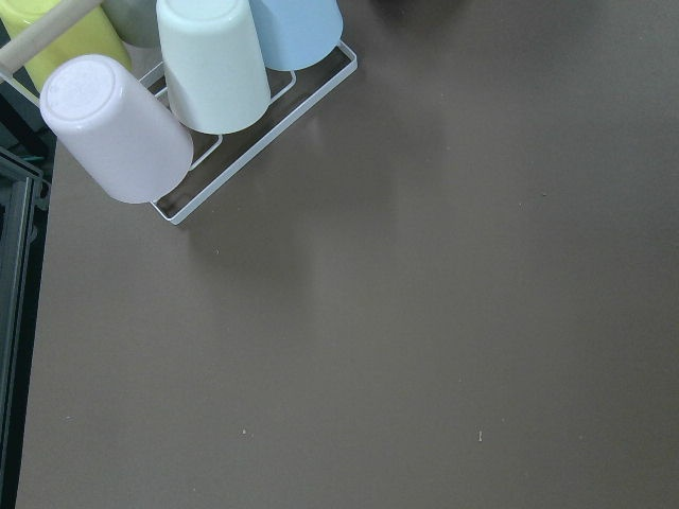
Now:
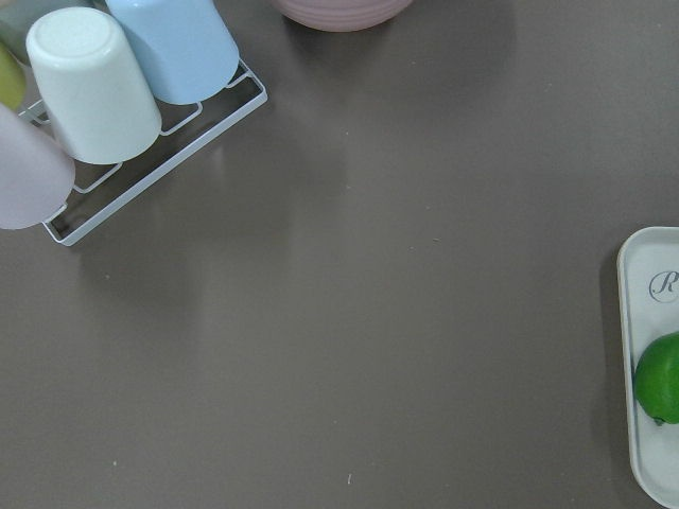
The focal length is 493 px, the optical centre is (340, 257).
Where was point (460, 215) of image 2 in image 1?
[566, 167]
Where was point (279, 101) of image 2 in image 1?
[369, 68]
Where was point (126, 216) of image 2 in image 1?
[229, 192]
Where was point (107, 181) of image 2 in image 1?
[209, 158]
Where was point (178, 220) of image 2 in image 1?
[281, 191]
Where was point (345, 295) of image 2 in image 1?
[455, 254]
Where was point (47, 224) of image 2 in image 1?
[155, 203]
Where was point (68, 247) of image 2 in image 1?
[176, 225]
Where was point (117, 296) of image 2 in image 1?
[228, 269]
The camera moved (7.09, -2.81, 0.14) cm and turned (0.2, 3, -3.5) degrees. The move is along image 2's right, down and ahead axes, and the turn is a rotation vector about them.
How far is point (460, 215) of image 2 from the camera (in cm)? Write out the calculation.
Same point in image 1: (566, 167)
Lens distortion: small
With the camera's turn undone = (566, 167) rotated by (-0.2, -3, 3.5) degrees = (540, 184)
Disparity in x = 540 − 460 = 80 px
Pixels from centre = 540 − 340 = 200 px
Depth = (focal length × move right − pixels from centre × move ahead) ÷ disparity = (493 × 7.09 − 200 × 0.14) ÷ 80 = (3495.37 − 28) ÷ 80 = 3467.37 ÷ 80 = 43.3 cm
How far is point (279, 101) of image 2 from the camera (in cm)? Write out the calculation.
Same point in image 1: (369, 68)
Lens distortion: small
With the camera's turn undone = (369, 68) rotated by (-0.2, -3, 3.5) degrees = (355, 72)
Disparity in x = 355 − 279 = 76 px
Pixels from centre = 355 − 340 = 15 px
Depth = (focal length × move right − pixels from centre × move ahead) ÷ disparity = (493 × 7.09 − 15 × 0.14) ÷ 76 = (3495.37 − 2.1) ÷ 76 = 3493.27 ÷ 76 = 46.0 cm
